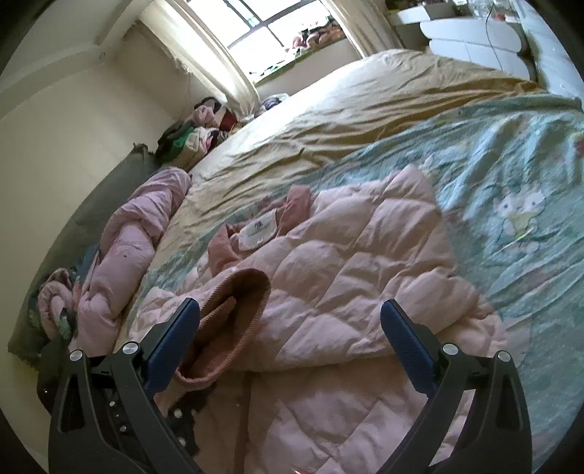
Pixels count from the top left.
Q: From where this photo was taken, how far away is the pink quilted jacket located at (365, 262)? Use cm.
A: 20.7
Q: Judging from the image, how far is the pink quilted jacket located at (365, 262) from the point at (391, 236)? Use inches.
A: 1.4
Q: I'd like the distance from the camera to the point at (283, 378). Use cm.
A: 20.0
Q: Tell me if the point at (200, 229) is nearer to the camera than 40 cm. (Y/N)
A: N.
